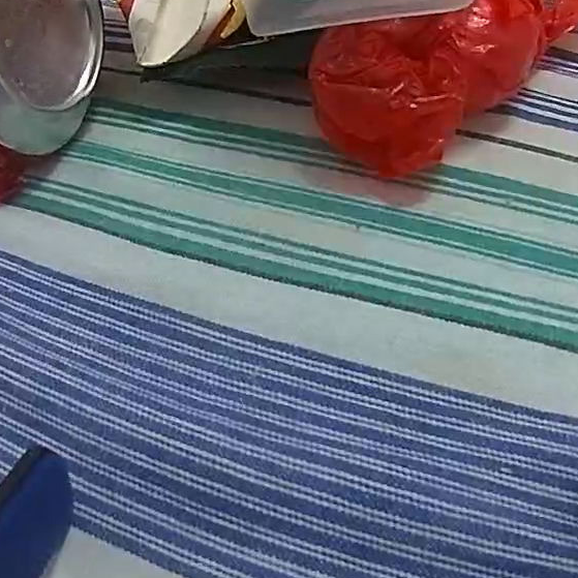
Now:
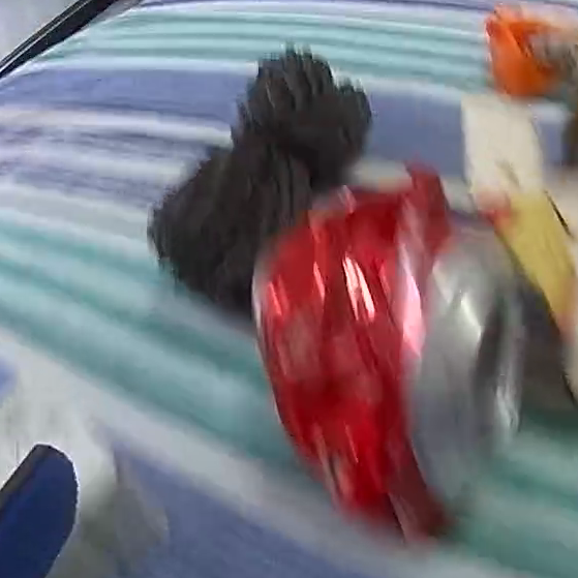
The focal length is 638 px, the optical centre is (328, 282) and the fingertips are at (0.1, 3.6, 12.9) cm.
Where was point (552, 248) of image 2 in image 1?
out of view
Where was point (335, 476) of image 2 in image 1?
out of view
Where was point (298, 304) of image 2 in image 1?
out of view
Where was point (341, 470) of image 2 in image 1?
out of view
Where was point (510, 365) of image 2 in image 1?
[73, 40]
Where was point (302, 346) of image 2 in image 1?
out of view
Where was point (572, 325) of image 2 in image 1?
[135, 5]
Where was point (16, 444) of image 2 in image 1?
out of view
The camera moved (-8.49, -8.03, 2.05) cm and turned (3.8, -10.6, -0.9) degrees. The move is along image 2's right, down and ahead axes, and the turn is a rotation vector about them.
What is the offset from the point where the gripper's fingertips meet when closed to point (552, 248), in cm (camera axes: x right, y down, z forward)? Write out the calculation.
Match in image 1: out of view, so can't triangulate
Depth ≈ 15.1 cm
Right of the camera ≈ 5.6 cm
Down from the camera ≈ -0.8 cm
From the fingertips = (right, down, depth) − fingertips = (5.6, -0.8, 15.1) − (0.1, 3.6, 12.9) = (5.5, -4.4, 2.2) cm
Between the fingers? no
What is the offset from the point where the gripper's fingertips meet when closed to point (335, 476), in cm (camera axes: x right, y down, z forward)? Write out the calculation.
Match in image 1: out of view, so can't triangulate
Depth ≈ 14.5 cm
Right of the camera ≈ 0.2 cm
Down from the camera ≈ 4.6 cm
From the fingertips = (right, down, depth) − fingertips = (0.2, 4.6, 14.5) − (0.1, 3.6, 12.9) = (0.1, 1.0, 1.6) cm
Between the fingers? maybe
